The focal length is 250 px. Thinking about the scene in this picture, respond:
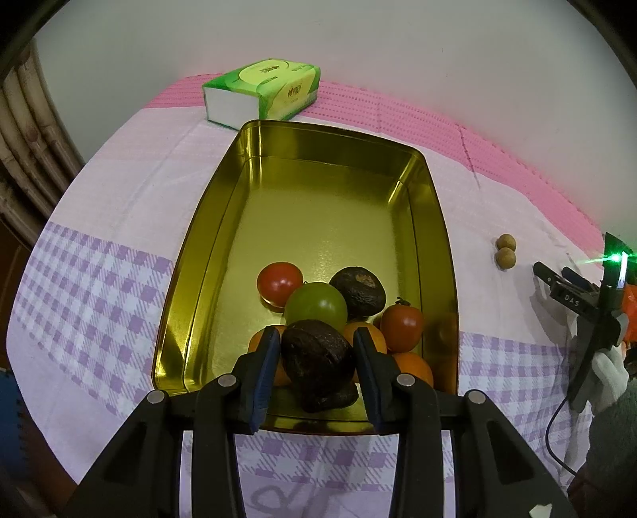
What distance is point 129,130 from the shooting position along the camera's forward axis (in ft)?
0.824

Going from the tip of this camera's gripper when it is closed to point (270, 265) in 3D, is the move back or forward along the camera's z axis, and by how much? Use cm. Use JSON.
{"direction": "forward", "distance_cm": 3.2}

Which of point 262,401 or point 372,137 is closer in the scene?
point 262,401

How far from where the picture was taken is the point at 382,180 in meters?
0.242

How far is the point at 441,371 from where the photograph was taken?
13.7 cm

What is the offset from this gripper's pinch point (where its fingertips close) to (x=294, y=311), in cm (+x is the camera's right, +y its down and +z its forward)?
(-1.2, -1.2, 0.7)

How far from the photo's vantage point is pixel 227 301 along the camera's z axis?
0.172 metres

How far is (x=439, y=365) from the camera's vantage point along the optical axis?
14.1 centimetres

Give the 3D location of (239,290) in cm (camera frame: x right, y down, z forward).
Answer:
(-5.7, 1.4, 17.6)

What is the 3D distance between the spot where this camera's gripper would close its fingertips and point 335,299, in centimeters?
2.3

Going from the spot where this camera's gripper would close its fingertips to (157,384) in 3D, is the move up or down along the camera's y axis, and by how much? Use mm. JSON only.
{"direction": "down", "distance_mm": 26}

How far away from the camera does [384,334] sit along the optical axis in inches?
6.17

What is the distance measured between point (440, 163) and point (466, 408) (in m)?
0.317

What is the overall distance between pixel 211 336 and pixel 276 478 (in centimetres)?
11.4

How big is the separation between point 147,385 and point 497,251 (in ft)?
1.210

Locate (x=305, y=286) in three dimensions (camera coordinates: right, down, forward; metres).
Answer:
(-0.007, 0.009, 0.143)

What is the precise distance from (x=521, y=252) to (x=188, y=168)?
419mm

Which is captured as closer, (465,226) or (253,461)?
(253,461)

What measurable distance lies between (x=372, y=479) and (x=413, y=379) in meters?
0.125

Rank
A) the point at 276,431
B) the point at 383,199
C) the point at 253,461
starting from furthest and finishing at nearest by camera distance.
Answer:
the point at 383,199
the point at 253,461
the point at 276,431

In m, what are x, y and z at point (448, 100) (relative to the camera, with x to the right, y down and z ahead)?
(0.240, -0.310, 0.317)

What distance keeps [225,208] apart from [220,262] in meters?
0.048

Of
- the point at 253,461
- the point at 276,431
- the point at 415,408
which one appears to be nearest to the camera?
the point at 415,408

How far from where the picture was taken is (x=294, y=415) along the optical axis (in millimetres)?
144

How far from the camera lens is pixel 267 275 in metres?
0.158

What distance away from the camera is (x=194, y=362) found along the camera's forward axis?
148mm

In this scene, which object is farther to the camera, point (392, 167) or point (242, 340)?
point (392, 167)
